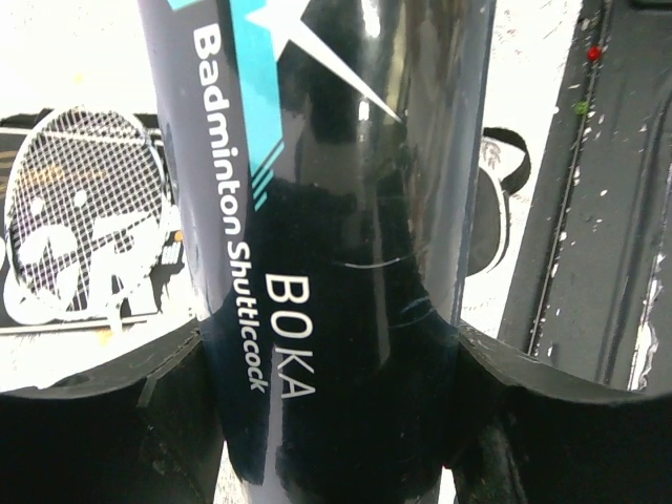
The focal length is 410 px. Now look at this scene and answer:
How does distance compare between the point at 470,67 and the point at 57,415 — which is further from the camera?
the point at 470,67

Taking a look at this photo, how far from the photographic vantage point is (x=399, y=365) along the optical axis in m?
0.076

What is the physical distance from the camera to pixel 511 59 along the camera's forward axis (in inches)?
13.37

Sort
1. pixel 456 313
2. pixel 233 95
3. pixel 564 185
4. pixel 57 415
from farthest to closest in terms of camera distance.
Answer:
pixel 564 185 > pixel 456 313 > pixel 233 95 > pixel 57 415

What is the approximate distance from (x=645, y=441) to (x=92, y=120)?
0.532 meters

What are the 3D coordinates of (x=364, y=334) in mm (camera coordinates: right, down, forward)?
(5, 14, 72)

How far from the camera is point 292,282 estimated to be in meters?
0.069

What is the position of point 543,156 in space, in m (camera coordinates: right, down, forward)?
(0.160, -0.077, 0.316)

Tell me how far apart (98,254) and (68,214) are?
0.066m

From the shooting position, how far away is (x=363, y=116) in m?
0.061

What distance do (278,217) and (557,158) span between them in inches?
12.34

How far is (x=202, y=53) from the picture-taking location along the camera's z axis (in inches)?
2.38

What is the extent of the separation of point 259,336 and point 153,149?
0.391 metres

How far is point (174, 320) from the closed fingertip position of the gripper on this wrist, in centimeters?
25.8

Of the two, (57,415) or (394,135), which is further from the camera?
(394,135)

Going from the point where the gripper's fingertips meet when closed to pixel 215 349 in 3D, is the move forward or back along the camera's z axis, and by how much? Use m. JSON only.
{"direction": "back", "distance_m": 0.064}

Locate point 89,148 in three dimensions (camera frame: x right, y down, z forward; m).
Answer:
(-0.266, -0.115, 0.436)

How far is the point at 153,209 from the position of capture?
0.394 m

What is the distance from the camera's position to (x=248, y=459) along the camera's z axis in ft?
0.274

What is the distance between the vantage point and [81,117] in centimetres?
44.9

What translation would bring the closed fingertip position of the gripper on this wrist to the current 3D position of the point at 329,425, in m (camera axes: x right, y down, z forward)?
(0.000, 0.014, -0.070)

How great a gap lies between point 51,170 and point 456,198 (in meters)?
0.506

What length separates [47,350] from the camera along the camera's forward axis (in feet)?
1.342

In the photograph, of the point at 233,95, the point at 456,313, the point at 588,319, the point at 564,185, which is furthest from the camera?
the point at 564,185

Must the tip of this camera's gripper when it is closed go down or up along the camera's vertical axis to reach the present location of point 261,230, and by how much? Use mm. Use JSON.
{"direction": "up", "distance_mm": 23}
